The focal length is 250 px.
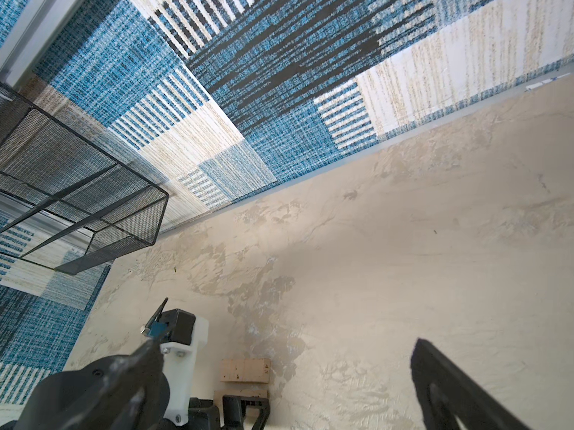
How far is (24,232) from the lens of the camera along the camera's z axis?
672 mm

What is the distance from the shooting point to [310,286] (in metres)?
0.358

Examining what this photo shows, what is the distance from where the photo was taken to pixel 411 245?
1.022 feet

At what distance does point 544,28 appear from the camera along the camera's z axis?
0.313 metres

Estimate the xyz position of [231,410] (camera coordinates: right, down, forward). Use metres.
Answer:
(-0.052, 0.171, 0.241)

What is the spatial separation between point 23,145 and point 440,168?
756 mm

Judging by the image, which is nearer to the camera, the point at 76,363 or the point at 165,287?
the point at 165,287

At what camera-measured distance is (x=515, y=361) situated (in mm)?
216

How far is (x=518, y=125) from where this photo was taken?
0.316 m

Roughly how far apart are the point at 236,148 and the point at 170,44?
0.598 ft

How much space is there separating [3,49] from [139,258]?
0.470m

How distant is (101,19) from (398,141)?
0.455 m

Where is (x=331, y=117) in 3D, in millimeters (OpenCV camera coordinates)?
(74, -153, 427)

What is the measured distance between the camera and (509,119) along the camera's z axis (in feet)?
1.071

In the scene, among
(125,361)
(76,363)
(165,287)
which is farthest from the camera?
(76,363)

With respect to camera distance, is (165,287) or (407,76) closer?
(407,76)

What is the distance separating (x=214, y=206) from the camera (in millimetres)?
619

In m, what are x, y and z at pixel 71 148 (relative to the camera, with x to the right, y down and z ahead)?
(-0.435, -0.126, 0.513)

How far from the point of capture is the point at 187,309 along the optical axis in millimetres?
473

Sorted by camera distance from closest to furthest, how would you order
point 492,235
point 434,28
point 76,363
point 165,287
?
point 492,235 → point 434,28 → point 165,287 → point 76,363

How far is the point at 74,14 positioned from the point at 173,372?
1.426 feet

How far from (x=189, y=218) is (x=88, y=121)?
0.283 meters

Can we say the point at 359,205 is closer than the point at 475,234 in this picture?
No
